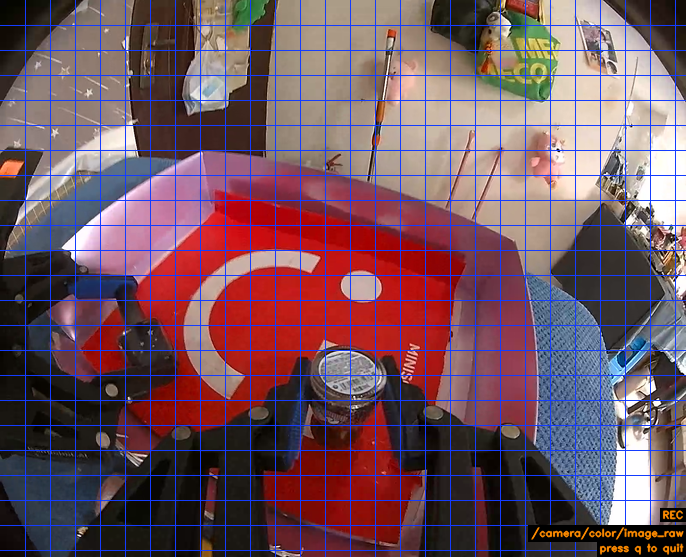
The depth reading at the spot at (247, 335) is 17.4 cm.
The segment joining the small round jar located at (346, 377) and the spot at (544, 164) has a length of 125.4 cm.
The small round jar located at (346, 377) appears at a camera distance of 9.8 cm.
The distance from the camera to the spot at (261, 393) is 14.9 cm.
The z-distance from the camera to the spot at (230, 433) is 6.4 cm.
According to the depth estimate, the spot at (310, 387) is 10.0 cm from the camera.
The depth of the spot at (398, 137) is 105.2 cm.
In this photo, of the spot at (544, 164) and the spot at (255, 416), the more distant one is the spot at (544, 164).
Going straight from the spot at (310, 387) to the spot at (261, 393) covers 6.6 cm.
